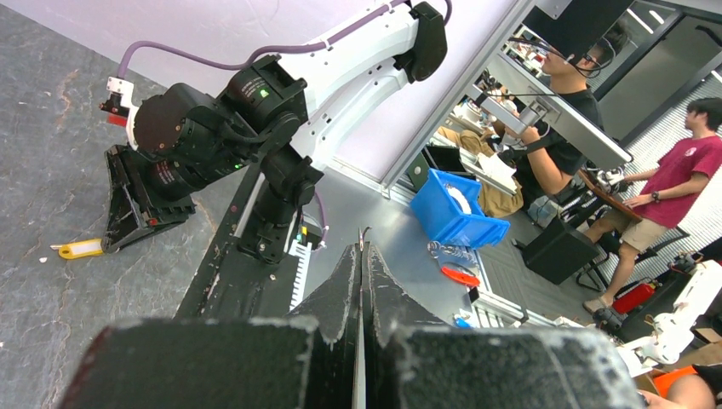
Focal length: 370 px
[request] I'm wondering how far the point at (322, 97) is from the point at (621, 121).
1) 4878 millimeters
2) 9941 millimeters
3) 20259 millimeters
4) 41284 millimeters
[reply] 1
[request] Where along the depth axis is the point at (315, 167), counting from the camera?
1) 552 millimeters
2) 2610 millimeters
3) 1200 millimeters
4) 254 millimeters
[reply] 1
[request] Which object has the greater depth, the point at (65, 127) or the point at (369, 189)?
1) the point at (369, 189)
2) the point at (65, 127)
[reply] 1
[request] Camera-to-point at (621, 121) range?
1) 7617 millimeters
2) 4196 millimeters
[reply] 2
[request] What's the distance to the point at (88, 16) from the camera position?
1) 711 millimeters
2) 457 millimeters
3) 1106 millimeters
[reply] 1
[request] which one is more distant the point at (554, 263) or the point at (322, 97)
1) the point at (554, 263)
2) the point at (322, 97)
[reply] 1
